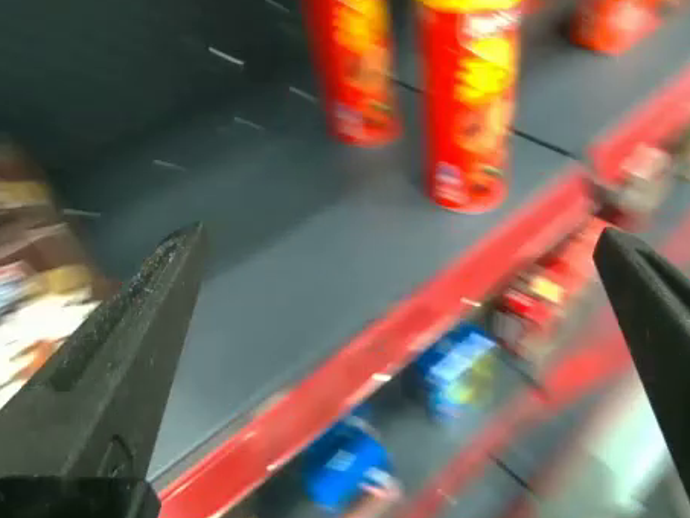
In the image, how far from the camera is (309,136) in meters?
0.519

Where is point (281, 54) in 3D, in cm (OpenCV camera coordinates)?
(-6.9, -22.3, 55.0)

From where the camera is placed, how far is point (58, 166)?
0.452 metres

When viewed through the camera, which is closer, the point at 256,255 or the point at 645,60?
the point at 256,255

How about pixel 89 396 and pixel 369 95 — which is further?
pixel 369 95

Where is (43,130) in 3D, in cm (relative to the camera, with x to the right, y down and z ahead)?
(-25.7, -11.0, 43.4)

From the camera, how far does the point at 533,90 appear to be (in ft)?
1.820

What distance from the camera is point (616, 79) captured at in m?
0.548

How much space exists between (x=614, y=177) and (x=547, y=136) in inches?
3.00

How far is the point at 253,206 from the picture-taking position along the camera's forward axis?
0.456m

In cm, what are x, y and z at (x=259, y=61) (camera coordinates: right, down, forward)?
(-9.0, -20.9, 53.5)

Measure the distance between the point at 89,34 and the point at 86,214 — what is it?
15.6cm

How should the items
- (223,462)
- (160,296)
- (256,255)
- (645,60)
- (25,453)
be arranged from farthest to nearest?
(645,60) > (256,255) > (223,462) > (160,296) > (25,453)

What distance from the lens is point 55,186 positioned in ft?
1.498

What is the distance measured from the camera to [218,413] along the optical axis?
1.040ft

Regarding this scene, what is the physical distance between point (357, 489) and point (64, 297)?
0.420m

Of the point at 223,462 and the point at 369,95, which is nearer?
the point at 223,462

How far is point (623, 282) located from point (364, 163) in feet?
1.251

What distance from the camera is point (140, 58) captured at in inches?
18.02

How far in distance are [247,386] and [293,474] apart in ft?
1.302

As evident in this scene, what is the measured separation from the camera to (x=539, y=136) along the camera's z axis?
49.0 cm

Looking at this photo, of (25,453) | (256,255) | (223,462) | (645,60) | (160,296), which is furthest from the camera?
(645,60)
